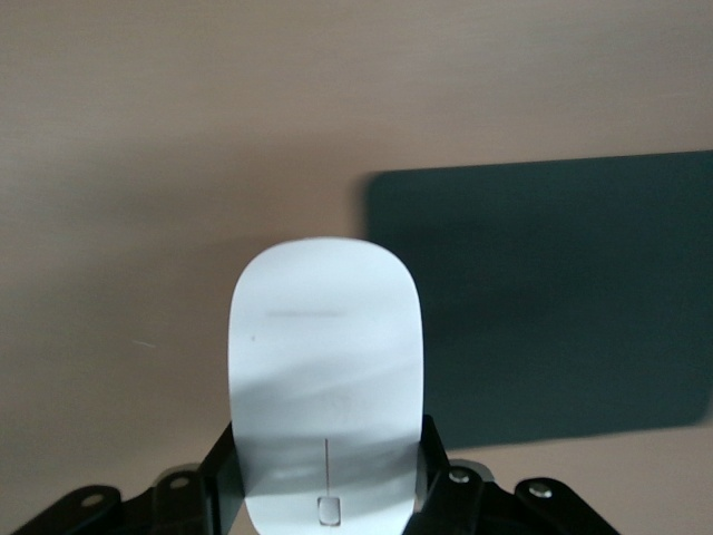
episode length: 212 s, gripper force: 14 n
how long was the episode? the episode was 212 s long.
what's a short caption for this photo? gripper holding a white computer mouse
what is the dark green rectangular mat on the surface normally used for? moving a mouse on
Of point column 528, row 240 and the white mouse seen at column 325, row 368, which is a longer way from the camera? point column 528, row 240
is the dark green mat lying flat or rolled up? it's lying flat on the surface.
